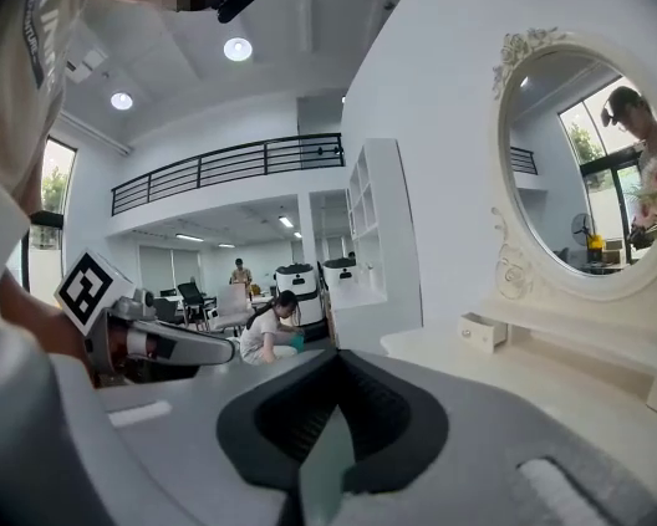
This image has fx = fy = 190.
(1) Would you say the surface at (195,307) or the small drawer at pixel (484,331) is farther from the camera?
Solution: The surface at (195,307)
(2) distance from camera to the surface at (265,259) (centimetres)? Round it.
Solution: 590 centimetres
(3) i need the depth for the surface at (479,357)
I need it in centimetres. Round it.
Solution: 37 centimetres
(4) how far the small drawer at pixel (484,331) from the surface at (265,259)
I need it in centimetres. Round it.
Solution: 602 centimetres
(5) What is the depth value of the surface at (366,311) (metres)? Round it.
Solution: 1.17 metres
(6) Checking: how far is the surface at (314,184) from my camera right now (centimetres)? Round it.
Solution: 318 centimetres
